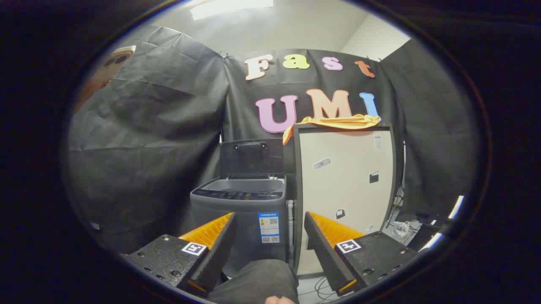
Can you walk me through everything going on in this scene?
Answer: A two-jawed gripper with orange pads and black-and-white markers reaches toward a dark grey top-loading washing machine with its lid raised. Beside the machine is a pale, cabinet-like panel with a dark edge and an orange-yellow cloth on top. Black sheeting covers the walls behind, with colourful letters spelling "Fast UMI" on it.
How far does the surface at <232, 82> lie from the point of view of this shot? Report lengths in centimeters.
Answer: Depth: 92.3 cm.
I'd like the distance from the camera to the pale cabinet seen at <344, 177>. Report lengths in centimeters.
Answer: I'd say 38.2 cm.
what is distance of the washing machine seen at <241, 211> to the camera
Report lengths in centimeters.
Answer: That's 38.9 cm.
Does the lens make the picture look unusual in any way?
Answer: Yes, it's a fisheye-style view, with a round image and black corners.
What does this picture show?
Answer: It shows a wide-angle view from a gripper facing an open top-loading washing machine and a pale cabinet-like unit, in front of a black backdrop with colourful letters.
